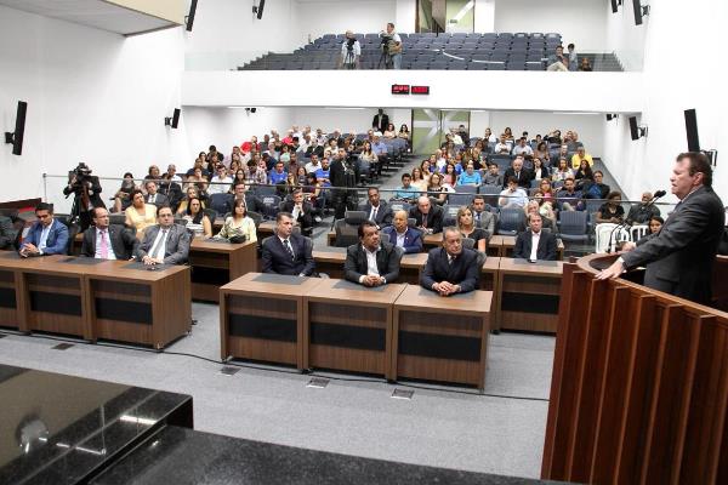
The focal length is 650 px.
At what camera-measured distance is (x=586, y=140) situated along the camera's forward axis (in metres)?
21.0

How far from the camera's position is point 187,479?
155cm

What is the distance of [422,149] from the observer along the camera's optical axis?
71.5 ft

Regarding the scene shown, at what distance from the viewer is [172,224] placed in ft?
21.6

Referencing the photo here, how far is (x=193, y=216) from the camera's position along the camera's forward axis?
8219 mm

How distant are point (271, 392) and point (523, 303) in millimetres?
2750

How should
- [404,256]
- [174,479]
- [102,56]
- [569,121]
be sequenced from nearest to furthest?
[174,479], [404,256], [102,56], [569,121]

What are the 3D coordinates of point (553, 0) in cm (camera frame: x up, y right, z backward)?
(790, 620, -2106)

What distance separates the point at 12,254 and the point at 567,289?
18.9ft

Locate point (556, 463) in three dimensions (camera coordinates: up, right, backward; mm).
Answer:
(-941, 818, -2742)

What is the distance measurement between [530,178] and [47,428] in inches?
444

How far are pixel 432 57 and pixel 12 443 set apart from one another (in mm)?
13727

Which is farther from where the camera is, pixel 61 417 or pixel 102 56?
pixel 102 56

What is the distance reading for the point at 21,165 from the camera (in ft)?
35.3

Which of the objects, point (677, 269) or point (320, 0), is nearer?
point (677, 269)

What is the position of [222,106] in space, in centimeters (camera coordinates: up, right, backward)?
(324, -335, -1529)

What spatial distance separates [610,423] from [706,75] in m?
7.75

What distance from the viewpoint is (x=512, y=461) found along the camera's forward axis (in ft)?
12.7

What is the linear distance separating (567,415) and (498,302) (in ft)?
12.0

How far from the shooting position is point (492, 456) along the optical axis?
12.9ft

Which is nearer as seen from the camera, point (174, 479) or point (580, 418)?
point (174, 479)

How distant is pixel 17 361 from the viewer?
213 inches

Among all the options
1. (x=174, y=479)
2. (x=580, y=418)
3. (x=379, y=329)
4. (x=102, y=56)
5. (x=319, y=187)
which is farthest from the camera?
(x=102, y=56)
